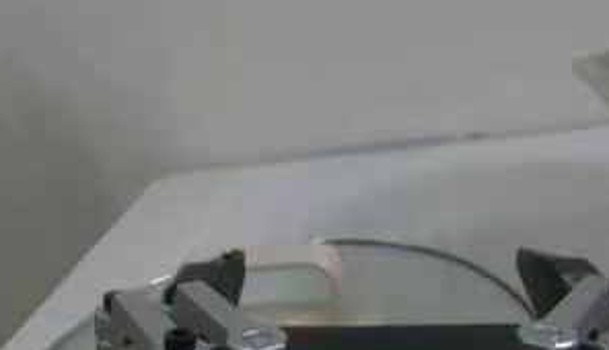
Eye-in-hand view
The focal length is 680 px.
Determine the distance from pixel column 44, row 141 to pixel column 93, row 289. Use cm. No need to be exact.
29
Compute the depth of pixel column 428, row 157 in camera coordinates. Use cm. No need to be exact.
64
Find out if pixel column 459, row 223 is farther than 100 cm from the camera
Nope.
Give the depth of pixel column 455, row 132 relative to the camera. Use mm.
669
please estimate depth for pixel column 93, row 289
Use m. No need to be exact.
0.49
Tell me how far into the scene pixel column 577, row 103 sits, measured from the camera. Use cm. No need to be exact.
64
